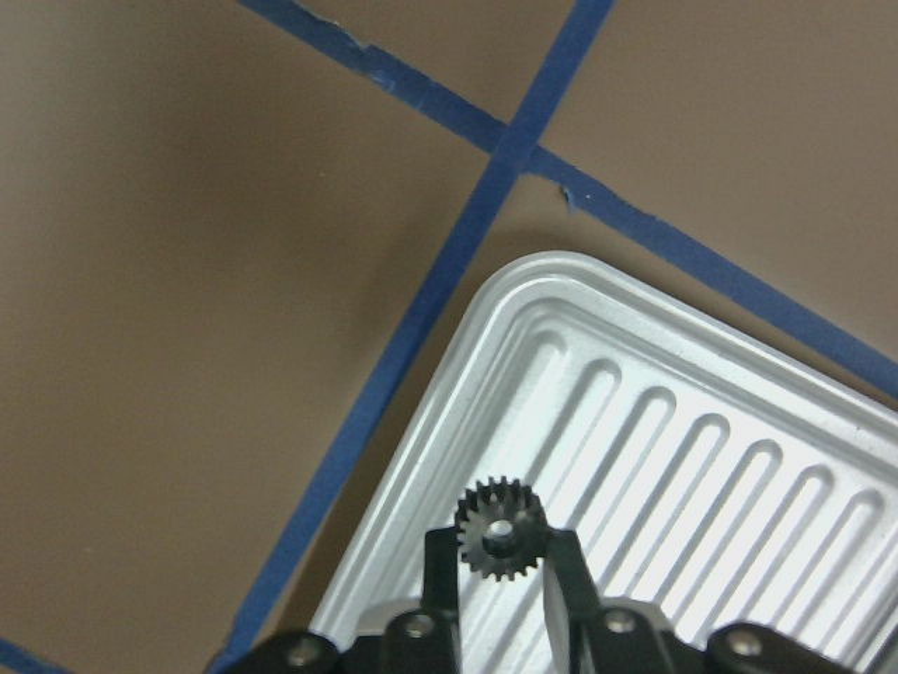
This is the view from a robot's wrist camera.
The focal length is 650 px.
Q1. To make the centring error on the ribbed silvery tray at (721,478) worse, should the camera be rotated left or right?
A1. left

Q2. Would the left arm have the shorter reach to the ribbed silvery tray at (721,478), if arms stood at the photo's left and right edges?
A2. no

